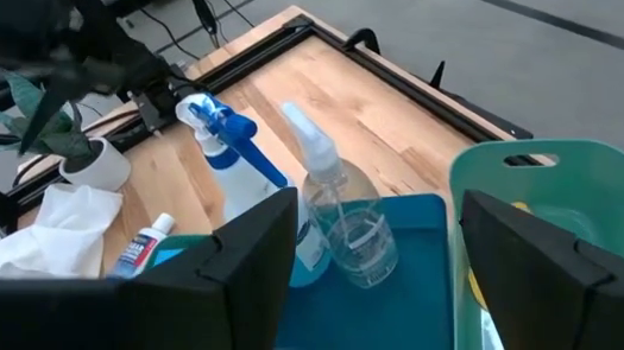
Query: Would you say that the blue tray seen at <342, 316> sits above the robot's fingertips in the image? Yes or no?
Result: No.
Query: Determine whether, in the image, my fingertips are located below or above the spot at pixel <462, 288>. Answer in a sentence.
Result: In the image, the fingertips are above the spot at pixel <462, 288>.
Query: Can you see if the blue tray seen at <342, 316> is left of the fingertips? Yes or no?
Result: Yes.
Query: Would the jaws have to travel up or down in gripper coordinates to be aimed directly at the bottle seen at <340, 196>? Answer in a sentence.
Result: To aim directly at the bottle seen at <340, 196>, the end effector must shift, in its own frame, down.
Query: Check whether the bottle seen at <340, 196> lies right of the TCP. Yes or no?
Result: No.
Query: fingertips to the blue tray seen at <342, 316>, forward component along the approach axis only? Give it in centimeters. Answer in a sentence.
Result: Projected onto the approach axis, the distance from the fingertips to the blue tray seen at <342, 316> comes to 27.4 cm.
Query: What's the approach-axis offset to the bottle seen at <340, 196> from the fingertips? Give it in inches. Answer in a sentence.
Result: To be level with the bottle seen at <340, 196>, the gripper must still advance 9.4 in.
